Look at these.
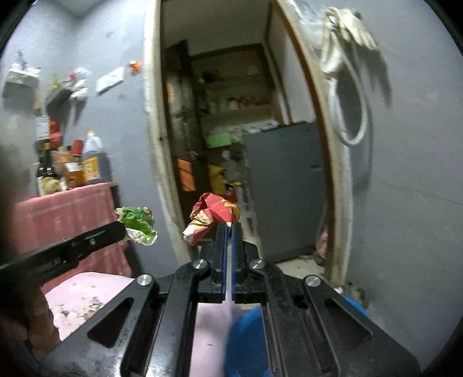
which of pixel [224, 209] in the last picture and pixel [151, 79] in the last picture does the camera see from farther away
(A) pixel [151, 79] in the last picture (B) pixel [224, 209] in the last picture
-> A
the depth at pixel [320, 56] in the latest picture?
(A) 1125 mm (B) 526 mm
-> B
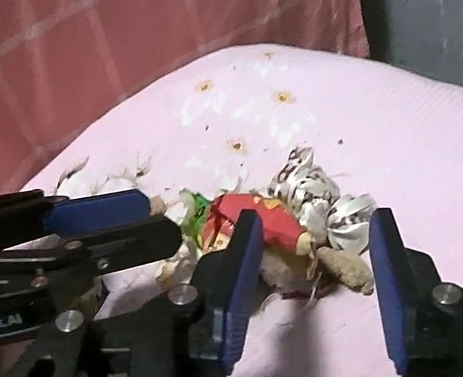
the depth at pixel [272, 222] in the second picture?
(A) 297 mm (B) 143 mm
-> B
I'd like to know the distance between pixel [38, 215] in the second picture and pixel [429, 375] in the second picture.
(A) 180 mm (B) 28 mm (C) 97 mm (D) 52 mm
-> A
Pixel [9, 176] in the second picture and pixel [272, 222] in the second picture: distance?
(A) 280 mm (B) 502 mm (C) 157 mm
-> A
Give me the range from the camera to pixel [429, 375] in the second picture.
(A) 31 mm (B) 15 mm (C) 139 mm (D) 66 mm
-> D
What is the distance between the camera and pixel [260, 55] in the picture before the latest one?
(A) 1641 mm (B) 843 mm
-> A
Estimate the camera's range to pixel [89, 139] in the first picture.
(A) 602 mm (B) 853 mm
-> A
